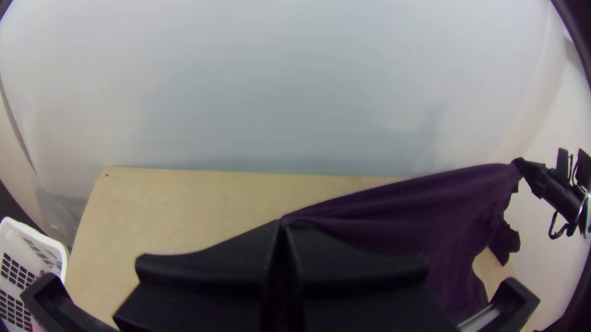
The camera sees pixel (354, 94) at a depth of 36.2 centimetres.
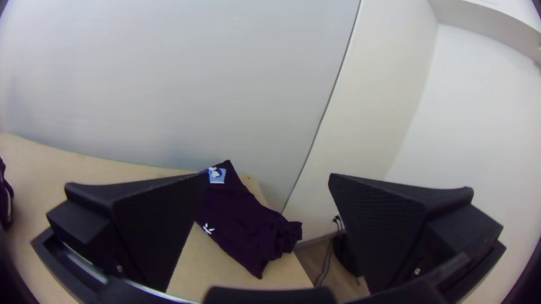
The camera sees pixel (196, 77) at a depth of 52.3 centimetres.
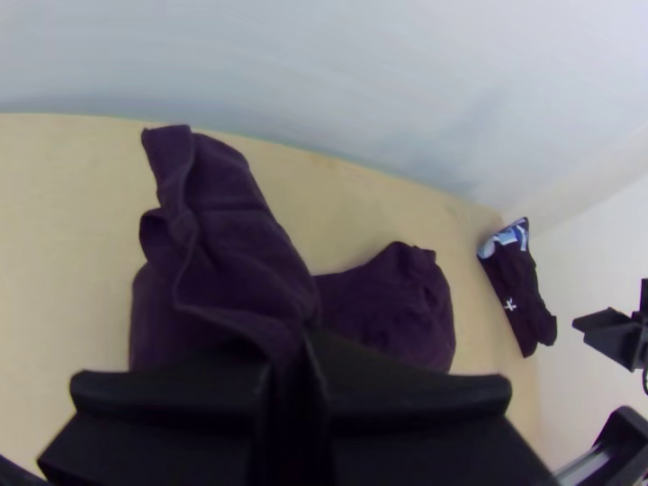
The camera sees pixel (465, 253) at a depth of 56.6 centimetres.
